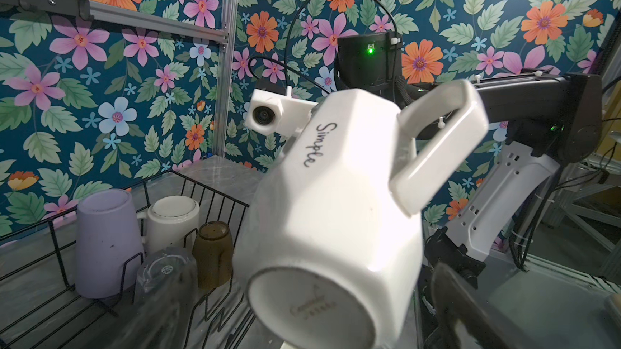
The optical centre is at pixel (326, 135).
The lavender tumbler's position minus the fingertip position, in camera axes x right, y down, z forward, units of cm: what is it? [-28.5, 7.5, 24.1]
Give the white cup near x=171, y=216's coordinates in the camera frame, in cm, with axes x right, y down, z forward. [-24.3, 12.0, 41.0]
